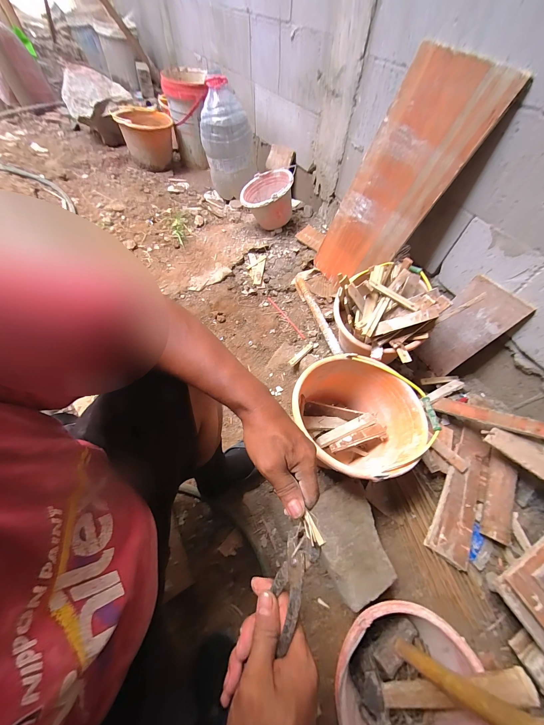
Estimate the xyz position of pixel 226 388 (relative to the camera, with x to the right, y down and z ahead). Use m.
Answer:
(-0.051, 0.029, 0.276)

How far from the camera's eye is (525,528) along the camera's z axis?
2.207 ft

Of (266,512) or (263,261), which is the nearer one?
(266,512)

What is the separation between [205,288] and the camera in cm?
104.2

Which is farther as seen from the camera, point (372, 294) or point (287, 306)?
point (287, 306)

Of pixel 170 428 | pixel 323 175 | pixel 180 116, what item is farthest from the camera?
pixel 180 116

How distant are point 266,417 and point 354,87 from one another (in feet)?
4.016

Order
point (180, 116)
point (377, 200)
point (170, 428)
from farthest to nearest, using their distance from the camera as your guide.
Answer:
point (180, 116), point (377, 200), point (170, 428)

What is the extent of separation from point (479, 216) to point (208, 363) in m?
0.845

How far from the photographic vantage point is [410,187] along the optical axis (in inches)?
28.77

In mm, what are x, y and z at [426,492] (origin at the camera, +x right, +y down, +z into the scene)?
(439, 368, 697)

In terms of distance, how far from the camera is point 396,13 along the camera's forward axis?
683 mm

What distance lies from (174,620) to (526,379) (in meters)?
1.126

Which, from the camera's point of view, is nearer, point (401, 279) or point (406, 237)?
point (401, 279)

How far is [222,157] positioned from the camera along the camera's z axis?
1277 mm

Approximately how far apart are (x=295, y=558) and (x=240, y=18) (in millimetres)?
2057

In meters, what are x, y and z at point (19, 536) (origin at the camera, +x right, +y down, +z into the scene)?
(-0.187, 0.128, 0.182)

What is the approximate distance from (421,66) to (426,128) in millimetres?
154

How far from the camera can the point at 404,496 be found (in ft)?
2.240

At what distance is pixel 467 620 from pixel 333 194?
152.8 centimetres

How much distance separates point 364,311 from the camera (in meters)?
0.744

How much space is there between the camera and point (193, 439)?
0.415 m

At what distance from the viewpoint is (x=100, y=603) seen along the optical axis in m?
0.239
